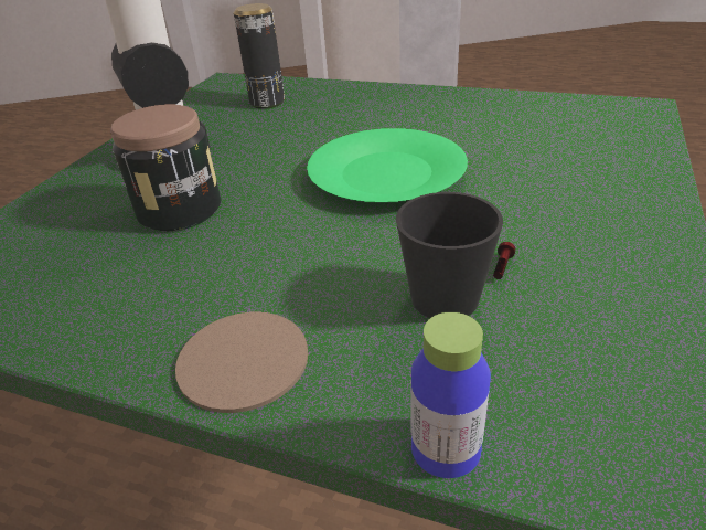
what depth is the bolt at (x=503, y=258) at
Write numbers in words.
Answer:
Four hundred seventy-four millimetres.
what depth is the cup at (x=448, y=266) at
Write numbers in words.
Answer:
Three hundred eighty-nine millimetres.
what depth is the can at (x=259, y=54) at
Write numbers in words.
Answer:
Seven hundred sixty-six millimetres.
what depth is the bottle at (x=449, y=396) at
Write numbers in words.
Answer:
Two hundred eighty-five millimetres.
what depth is the surface at (x=694, y=389) at
Write numbers in words.
Answer:
Three hundred sixty-six millimetres.
